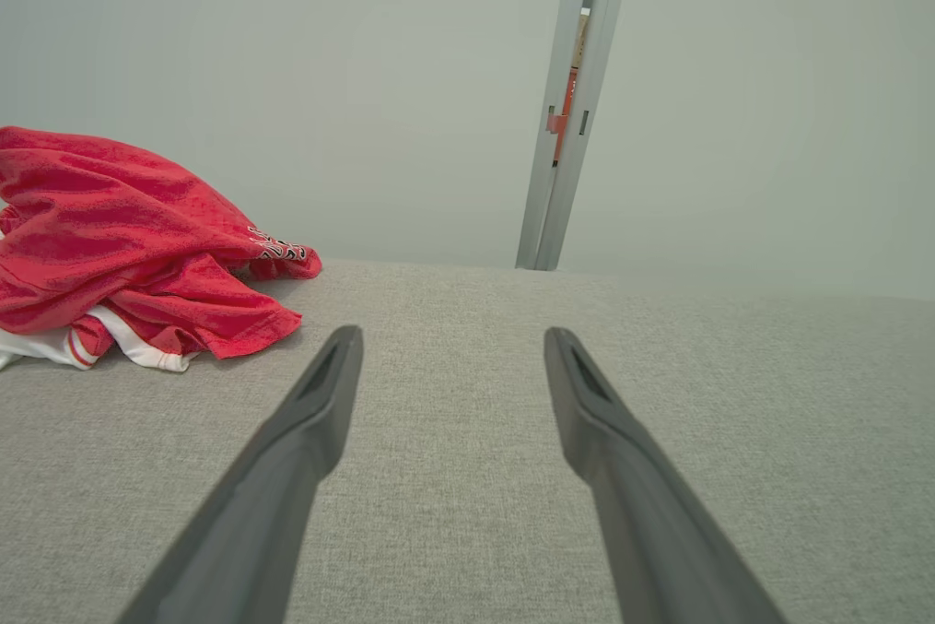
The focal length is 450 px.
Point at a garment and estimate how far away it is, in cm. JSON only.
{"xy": [118, 240], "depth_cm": 26.8}
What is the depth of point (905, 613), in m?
0.19
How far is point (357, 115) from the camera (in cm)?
65.2
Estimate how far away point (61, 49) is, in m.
0.58
